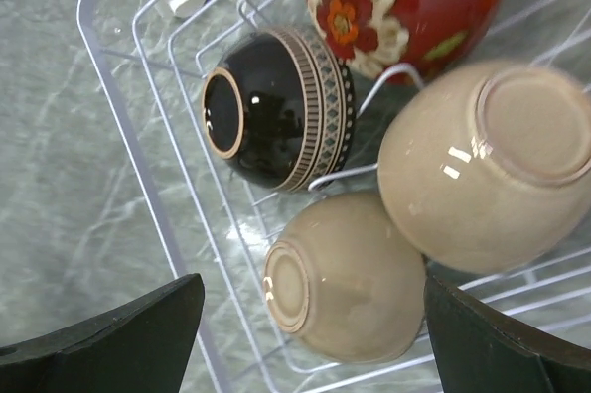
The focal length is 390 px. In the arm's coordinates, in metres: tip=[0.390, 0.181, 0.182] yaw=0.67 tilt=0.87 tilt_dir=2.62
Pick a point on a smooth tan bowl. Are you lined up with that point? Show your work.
Smooth tan bowl: pixel (345, 278)
Going straight down, the gripper lands at: (368, 260)
Error right in the picture ≈ -0.011 m
Error up in the picture ≈ -0.011 m
Picture right, in the arm's axes = (cos(yaw), sin(yaw)) = (cos(0.67), sin(0.67)) = (0.784, 0.621)
Picture up, in the arm's axes = (-sin(yaw), cos(yaw)) = (-0.621, 0.784)
Move = error right · picture right + error up · picture up = -0.011 · (0.784, 0.621) + (-0.011) · (-0.621, 0.784) = (-0.002, -0.015) m
Target = tip + move = (0.390, 0.181) + (-0.002, -0.015) = (0.388, 0.166) m
Distance to move = √((-0.002)² + (-0.015)²) = 0.015 m
Lined up (within 0.02 m)? 0.015 < 0.02, so yes
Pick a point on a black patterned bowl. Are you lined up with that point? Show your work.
Black patterned bowl: pixel (279, 96)
Going straight down, the gripper lands at: (368, 260)
Error right in the picture ≈ -0.049 m
Error up in the picture ≈ 0.089 m
Picture right, in the arm's axes = (cos(yaw), sin(yaw)) = (cos(0.67), sin(0.67)) = (0.784, 0.621)
Picture up, in the arm's axes = (-sin(yaw), cos(yaw)) = (-0.621, 0.784)
Move = error right · picture right + error up · picture up = -0.049 · (0.784, 0.621) + 0.089 · (-0.621, 0.784) = (-0.094, 0.039) m
Target = tip + move = (0.390, 0.181) + (-0.094, 0.039) = (0.296, 0.220) m
Distance to move = √((-0.094)² + 0.039²) = 0.102 m
Lined up (within 0.02 m)? 0.102 ≥ 0.02, so no
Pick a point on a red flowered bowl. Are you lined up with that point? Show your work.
Red flowered bowl: pixel (375, 35)
Going straight down, the gripper lands at: (368, 260)
Error right in the picture ≈ 0.003 m
Error up in the picture ≈ 0.116 m
Picture right, in the arm's axes = (cos(yaw), sin(yaw)) = (cos(0.67), sin(0.67)) = (0.784, 0.621)
Picture up, in the arm's axes = (-sin(yaw), cos(yaw)) = (-0.621, 0.784)
Move = error right · picture right + error up · picture up = 0.003 · (0.784, 0.621) + 0.116 · (-0.621, 0.784) = (-0.070, 0.093) m
Target = tip + move = (0.390, 0.181) + (-0.070, 0.093) = (0.320, 0.274) m
Distance to move = √((-0.070)² + 0.093²) = 0.116 m
Lined up (within 0.02 m)? 0.116 ≥ 0.02, so no
